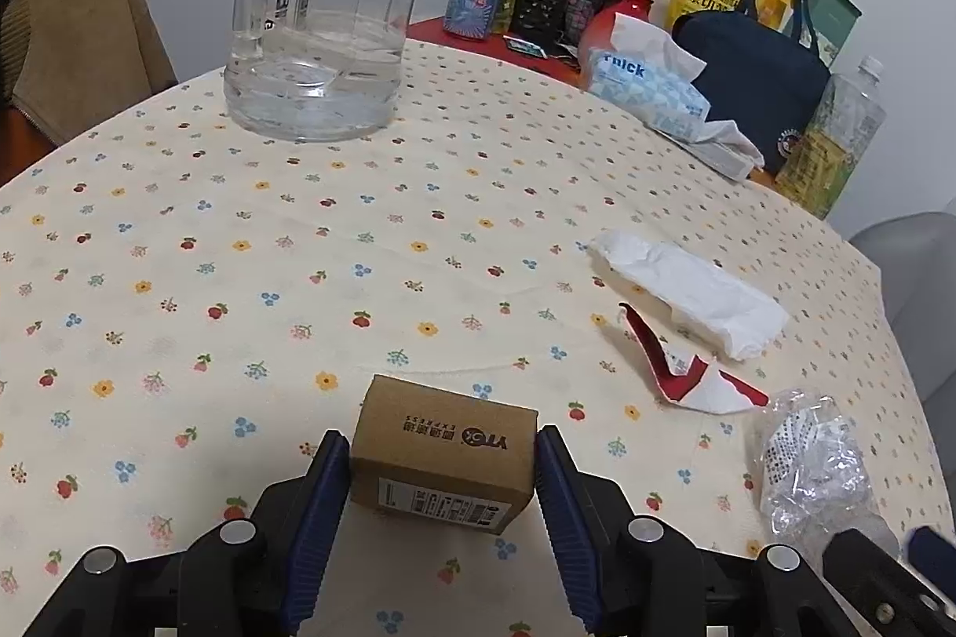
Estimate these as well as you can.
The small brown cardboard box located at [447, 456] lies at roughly 4.4 inches from the camera.
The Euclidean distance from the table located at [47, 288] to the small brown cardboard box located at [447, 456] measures 7.0 inches.
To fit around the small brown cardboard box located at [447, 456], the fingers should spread 1.8 inches.
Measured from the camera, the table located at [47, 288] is 6.1 inches away.
